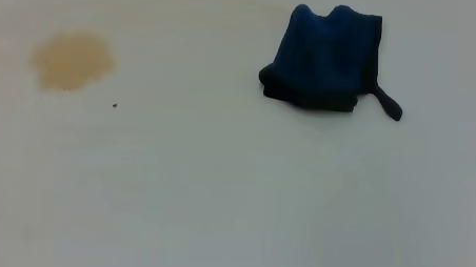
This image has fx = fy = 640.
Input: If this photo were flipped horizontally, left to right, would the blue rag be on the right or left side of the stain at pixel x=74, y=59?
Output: left
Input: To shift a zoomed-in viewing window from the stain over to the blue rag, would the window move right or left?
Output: right
